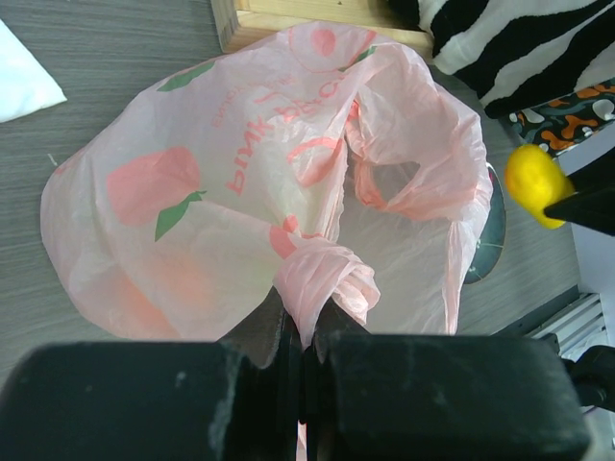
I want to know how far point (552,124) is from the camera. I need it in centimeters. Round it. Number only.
61

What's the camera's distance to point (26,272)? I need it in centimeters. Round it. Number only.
30

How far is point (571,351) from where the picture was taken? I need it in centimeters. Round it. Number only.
72

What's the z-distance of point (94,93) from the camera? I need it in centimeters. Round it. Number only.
33

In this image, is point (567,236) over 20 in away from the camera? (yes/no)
Yes

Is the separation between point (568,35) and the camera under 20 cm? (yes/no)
No

